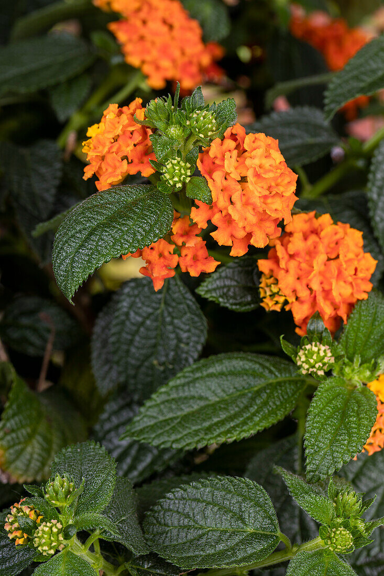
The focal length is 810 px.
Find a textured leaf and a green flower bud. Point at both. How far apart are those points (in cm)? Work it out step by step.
Textured leaf: pixel (219, 401), depth ≈ 26.8 cm
Green flower bud: pixel (18, 520), depth ≈ 22.1 cm
Difference across the image ≈ 6.2 cm
Depth difference = 26.8 − 22.1 = 4.7 cm
Total distance = √(difference across the image² + depth difference²) = √(6.2² + 4.7²) = 7.8 cm
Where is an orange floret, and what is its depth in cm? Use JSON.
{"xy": [245, 189], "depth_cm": 23.6}
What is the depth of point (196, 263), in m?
0.25
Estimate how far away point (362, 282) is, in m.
0.27
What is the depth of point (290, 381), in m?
0.27
